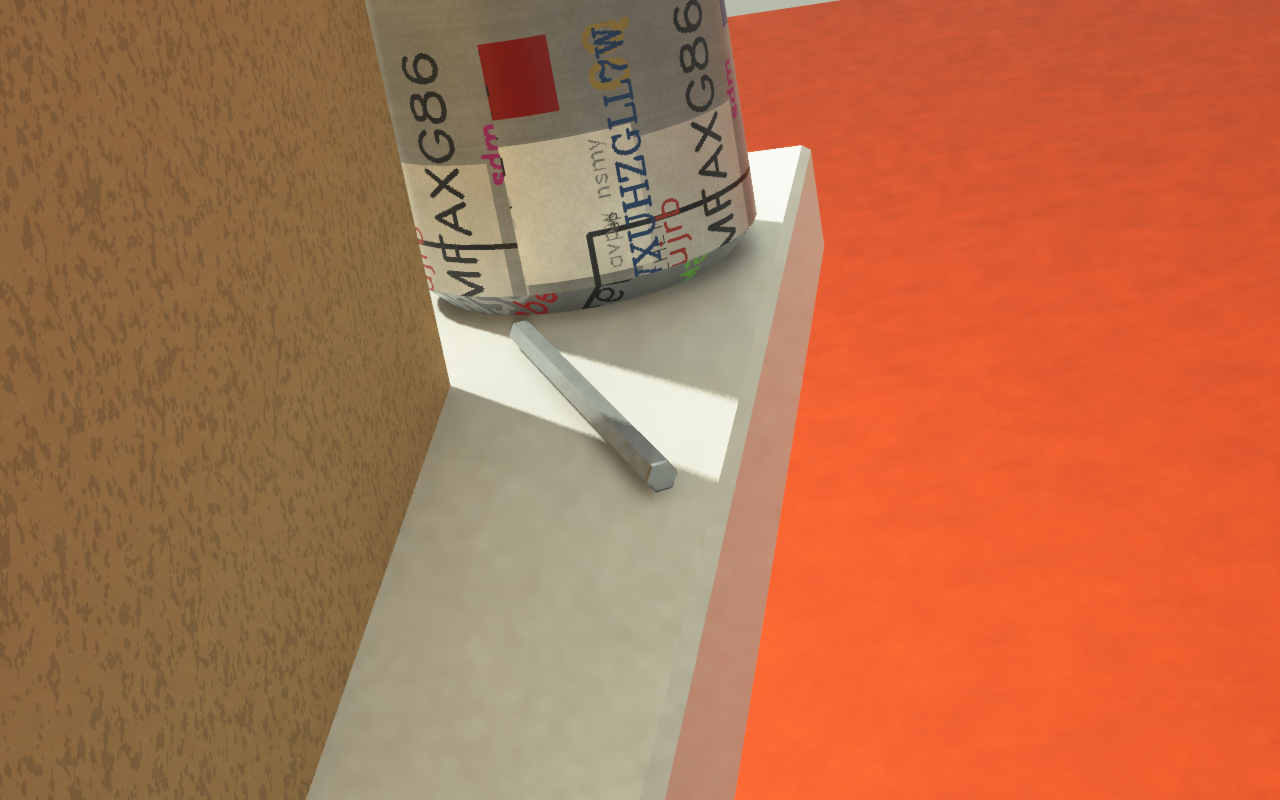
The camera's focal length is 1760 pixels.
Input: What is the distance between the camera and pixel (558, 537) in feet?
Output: Its depth is about 0.8 feet.
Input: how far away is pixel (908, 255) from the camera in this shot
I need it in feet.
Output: Roughly 8.0 feet from the viewpoint.
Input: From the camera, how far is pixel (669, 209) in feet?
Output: Depth: 1.1 feet.
